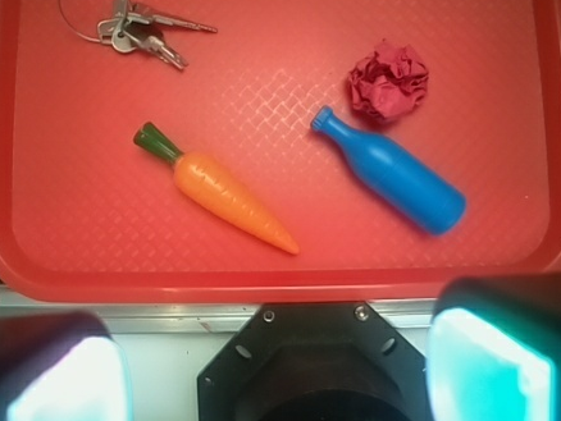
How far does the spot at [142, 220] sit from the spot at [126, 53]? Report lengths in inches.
4.6 in

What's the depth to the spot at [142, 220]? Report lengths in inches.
11.1 in

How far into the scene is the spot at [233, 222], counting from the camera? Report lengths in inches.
10.5 in

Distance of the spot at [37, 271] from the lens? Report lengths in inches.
10.9 in

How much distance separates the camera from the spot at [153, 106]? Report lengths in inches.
11.2 in

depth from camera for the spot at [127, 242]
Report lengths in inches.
11.1 in

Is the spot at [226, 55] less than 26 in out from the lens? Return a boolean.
True

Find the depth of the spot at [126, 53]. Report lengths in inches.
11.2 in

